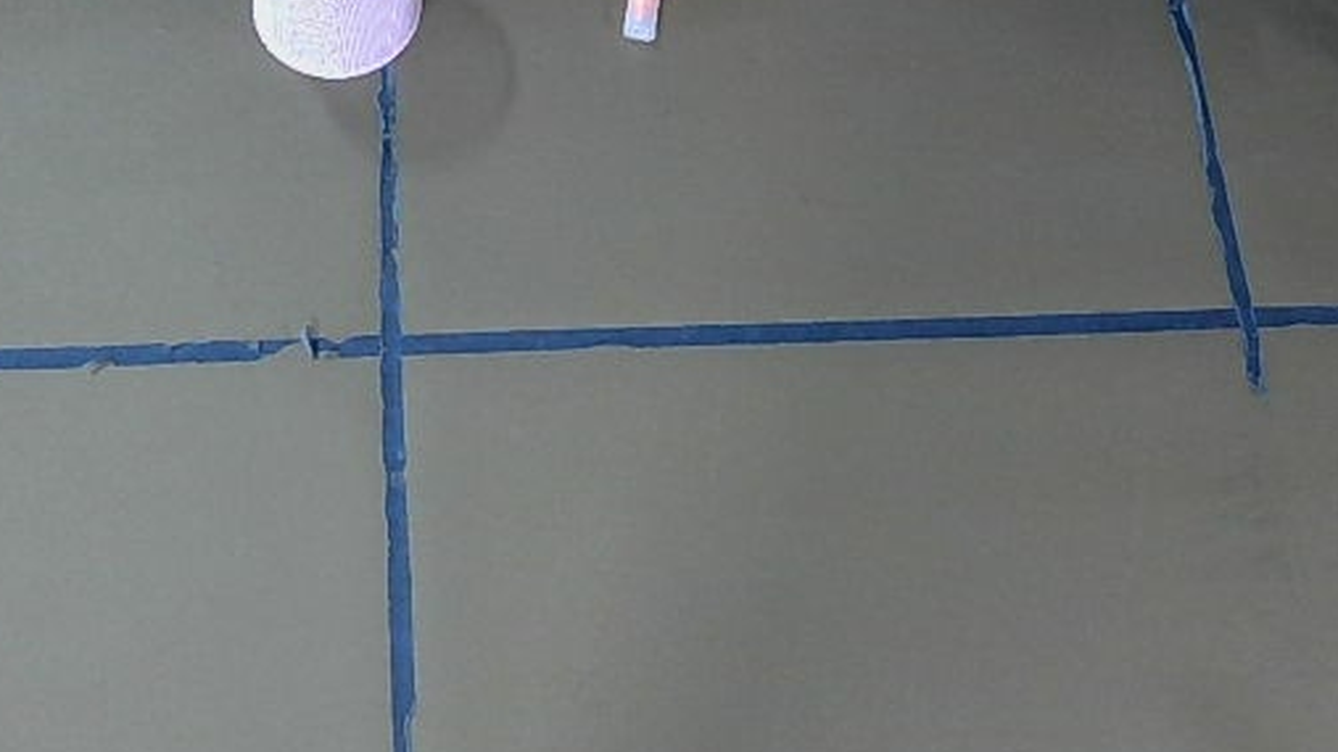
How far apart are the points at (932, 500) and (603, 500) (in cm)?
14.8
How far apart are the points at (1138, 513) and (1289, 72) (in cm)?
24.9
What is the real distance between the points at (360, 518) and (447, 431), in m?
0.05
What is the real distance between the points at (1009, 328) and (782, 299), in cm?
10.7
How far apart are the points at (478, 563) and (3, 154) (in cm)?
29.7
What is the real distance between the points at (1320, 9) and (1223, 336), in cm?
19.3
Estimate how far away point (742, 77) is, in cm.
89.9
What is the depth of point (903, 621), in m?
0.79
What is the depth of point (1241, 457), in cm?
83.4
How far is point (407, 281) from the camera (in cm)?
84.7
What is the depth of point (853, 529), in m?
0.81
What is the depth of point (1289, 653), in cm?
79.7
